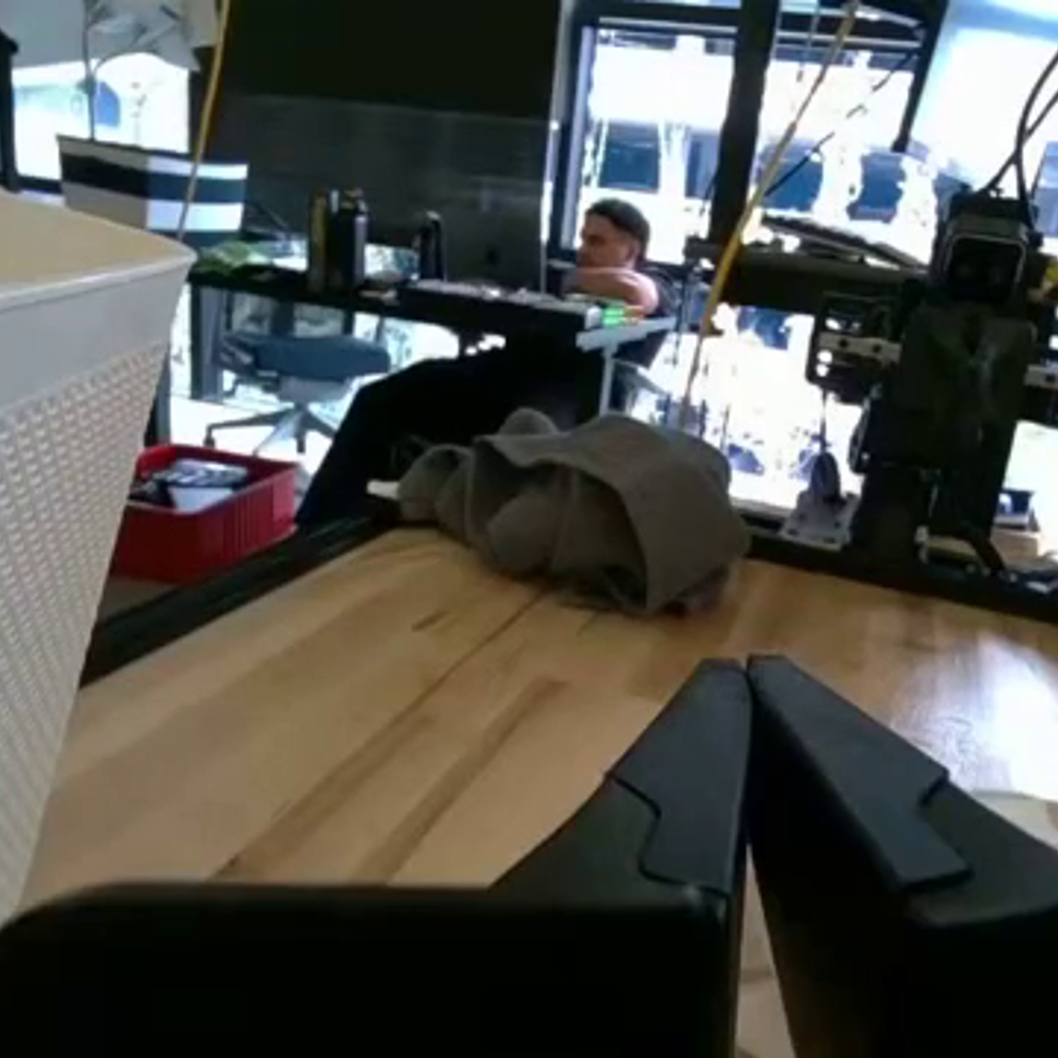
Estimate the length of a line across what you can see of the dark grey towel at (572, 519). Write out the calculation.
Real size ≈ 11.6 cm
Edges: (555, 579), (602, 418)
Apparent size = √((602 − 555)² + (579 − 418)²) = 168 px
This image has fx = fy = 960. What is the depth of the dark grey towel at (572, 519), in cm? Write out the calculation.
Distance from the camera = focal length × real size ÷ apparent size = 960 × 11.6 ÷ 168 = 66.3 cm
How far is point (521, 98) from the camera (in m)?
2.731
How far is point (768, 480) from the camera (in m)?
0.945
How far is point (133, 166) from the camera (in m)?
2.312
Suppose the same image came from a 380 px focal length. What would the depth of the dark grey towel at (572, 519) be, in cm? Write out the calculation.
Distance from the camera = focal length × real size ÷ apparent size = 380 × 11.6 ÷ 168 = 26.2 cm
